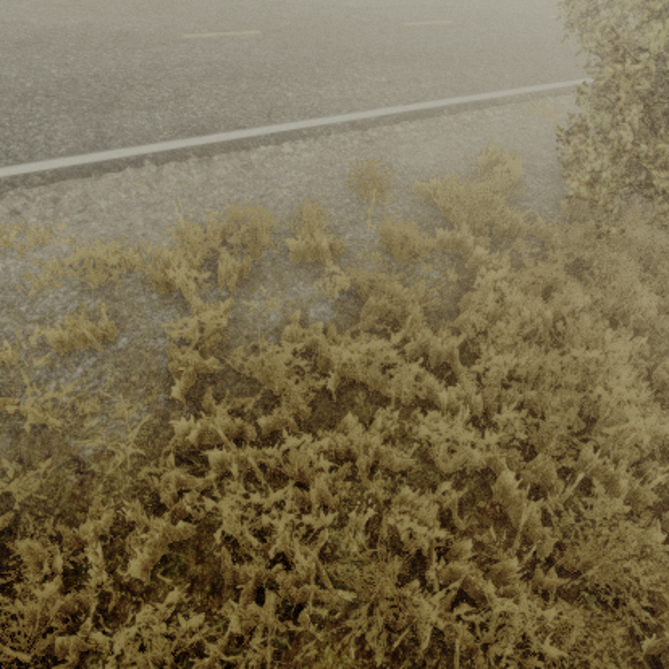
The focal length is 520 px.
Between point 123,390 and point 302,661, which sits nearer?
point 302,661

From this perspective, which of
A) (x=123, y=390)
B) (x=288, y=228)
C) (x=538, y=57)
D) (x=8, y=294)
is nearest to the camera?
(x=123, y=390)

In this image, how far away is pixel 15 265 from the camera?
214 inches

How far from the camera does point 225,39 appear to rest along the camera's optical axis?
369 inches

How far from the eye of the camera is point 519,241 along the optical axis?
610cm

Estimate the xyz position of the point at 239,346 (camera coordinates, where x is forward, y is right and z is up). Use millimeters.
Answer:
(4839, -818, -74)

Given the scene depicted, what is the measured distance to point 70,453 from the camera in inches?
169

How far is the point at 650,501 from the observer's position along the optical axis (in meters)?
3.95

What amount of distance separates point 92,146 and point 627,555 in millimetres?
7096

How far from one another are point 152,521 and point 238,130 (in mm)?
5451

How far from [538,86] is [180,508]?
9740 millimetres

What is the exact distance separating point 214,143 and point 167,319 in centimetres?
317

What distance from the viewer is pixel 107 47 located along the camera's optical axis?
863 centimetres

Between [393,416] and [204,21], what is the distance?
30.7 feet

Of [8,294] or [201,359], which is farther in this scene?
[8,294]

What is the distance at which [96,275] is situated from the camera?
5.19m

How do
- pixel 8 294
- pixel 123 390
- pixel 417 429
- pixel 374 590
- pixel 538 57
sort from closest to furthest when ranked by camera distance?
pixel 374 590, pixel 417 429, pixel 123 390, pixel 8 294, pixel 538 57

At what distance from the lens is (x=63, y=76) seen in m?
7.78

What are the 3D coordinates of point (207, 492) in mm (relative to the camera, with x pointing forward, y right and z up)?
(4214, -913, -1139)

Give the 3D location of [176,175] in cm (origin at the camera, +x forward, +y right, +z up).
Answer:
(666, -197, 206)

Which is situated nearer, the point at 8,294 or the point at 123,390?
the point at 123,390

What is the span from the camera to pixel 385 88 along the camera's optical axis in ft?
28.4

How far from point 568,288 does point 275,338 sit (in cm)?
318
